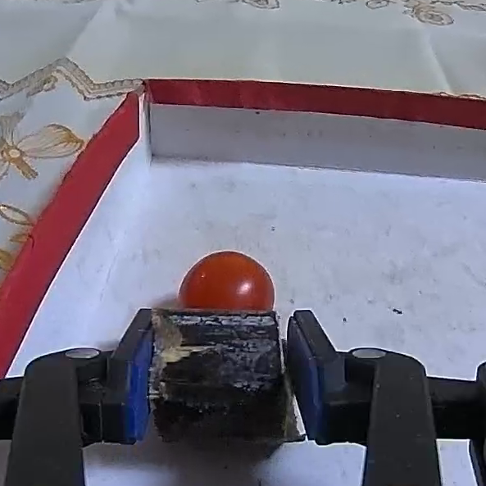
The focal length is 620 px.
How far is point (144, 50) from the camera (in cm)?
33.1
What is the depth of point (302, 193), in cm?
22.9
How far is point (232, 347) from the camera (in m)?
0.130
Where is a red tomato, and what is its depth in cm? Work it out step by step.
Location: (228, 277)
Endpoints: (184, 279), (272, 282)
Span in pixels = sqrt((272 - 184)^2 + (282 - 279)^2) = 88 px
Real span ≈ 2.4 cm
Depth = focal length * real span / span in pixels = 620 * 2.4 / 88 = 16.9 cm
